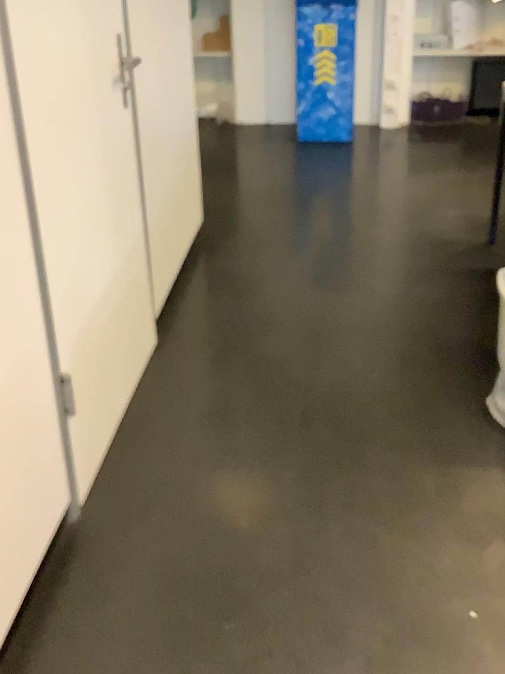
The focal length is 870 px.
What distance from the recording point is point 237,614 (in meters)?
2.07

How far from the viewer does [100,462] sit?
103 inches

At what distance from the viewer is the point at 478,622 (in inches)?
79.2

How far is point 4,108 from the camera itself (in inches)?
71.8

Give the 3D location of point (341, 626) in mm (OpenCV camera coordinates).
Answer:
(205, 660, 2020)

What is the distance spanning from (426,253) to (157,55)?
1.51 m

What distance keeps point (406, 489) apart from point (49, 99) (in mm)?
1409

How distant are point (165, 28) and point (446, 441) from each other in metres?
1.96

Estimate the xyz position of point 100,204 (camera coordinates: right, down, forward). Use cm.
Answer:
(-45, -39, 255)

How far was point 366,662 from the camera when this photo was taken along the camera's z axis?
1.93 m

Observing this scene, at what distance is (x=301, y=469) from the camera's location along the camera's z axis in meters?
2.55

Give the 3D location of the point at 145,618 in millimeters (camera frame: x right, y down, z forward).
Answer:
(-249, 653, 2065)

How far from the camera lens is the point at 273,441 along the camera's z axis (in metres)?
2.68

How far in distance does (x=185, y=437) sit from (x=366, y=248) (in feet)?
5.50

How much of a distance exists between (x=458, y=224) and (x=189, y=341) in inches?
67.4

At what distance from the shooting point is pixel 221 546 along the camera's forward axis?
2280 mm

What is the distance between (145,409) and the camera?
286 centimetres
